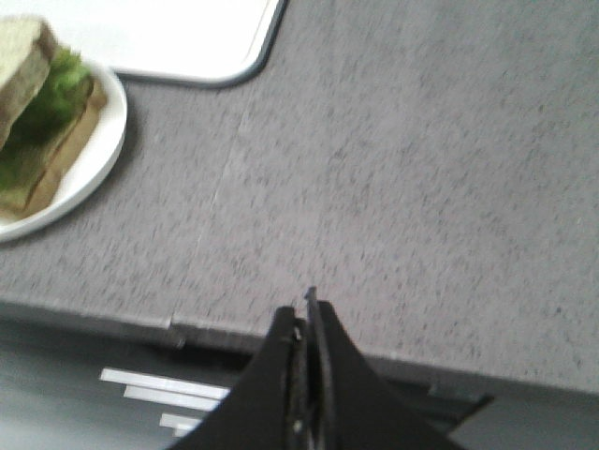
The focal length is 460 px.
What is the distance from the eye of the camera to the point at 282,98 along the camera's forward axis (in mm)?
387

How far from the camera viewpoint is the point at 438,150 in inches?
13.82

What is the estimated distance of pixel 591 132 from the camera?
14.01 inches

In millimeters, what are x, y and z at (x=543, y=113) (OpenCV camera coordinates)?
(195, -79, 368)

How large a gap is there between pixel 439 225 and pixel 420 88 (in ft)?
0.444

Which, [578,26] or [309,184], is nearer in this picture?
[309,184]

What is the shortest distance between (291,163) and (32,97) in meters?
0.180

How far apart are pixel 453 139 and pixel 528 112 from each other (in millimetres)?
69

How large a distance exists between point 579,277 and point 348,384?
0.888 feet

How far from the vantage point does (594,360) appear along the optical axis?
26.2 cm

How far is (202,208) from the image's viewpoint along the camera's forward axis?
328 millimetres

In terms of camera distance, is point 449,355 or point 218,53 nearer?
point 449,355

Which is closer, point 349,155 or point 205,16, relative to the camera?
point 349,155

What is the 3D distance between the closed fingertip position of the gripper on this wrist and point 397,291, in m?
0.183

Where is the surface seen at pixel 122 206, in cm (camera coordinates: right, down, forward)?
(-12.4, -0.5, 33.0)

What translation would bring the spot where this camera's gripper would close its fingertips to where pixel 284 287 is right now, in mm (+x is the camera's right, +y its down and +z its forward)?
(-10, 15, 176)

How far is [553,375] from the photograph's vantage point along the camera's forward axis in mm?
258

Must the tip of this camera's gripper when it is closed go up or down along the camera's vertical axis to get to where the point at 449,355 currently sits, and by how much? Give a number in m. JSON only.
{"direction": "down", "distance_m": 0.049}

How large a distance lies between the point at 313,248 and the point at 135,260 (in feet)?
0.388

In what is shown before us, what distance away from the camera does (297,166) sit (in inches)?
13.64

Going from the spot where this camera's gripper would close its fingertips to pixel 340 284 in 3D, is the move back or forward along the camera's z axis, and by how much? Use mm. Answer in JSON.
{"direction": "forward", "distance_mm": 176}

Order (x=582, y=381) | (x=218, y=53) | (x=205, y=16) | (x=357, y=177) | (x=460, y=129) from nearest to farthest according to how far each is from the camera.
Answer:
(x=582, y=381) → (x=357, y=177) → (x=460, y=129) → (x=218, y=53) → (x=205, y=16)

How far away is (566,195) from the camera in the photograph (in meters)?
0.324

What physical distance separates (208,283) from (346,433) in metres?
0.241

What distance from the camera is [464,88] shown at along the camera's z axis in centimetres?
38.7

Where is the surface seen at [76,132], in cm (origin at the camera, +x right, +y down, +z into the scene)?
(-16.5, -6.1, 34.7)

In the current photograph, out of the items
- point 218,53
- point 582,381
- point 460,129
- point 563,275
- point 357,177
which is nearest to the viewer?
point 582,381
